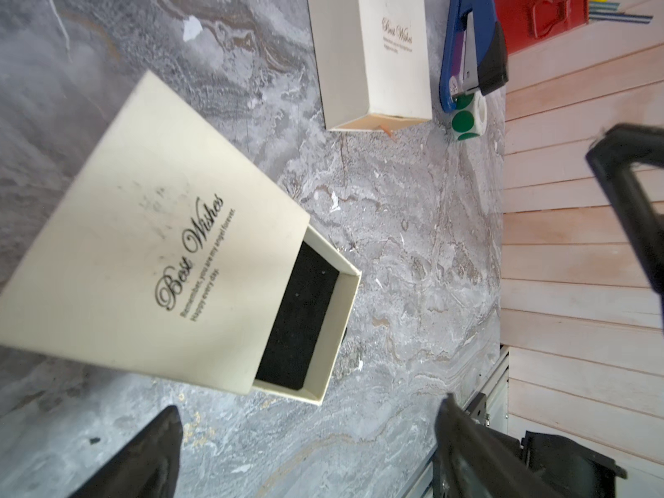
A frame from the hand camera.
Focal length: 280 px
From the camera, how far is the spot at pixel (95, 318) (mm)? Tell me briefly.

The depth of the spot at pixel (95, 318) is 69 mm.

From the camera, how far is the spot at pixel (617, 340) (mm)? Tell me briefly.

The depth of the spot at pixel (617, 340) is 550 mm.

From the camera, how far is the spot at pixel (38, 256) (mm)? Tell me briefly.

The depth of the spot at pixel (38, 256) is 61 mm.

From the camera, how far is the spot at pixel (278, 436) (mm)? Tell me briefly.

The depth of the spot at pixel (278, 436) is 161 mm.

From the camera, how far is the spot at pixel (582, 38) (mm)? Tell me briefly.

The depth of the spot at pixel (582, 38) is 559 mm.

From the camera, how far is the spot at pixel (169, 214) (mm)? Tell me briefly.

The depth of the spot at pixel (169, 214) is 83 mm.

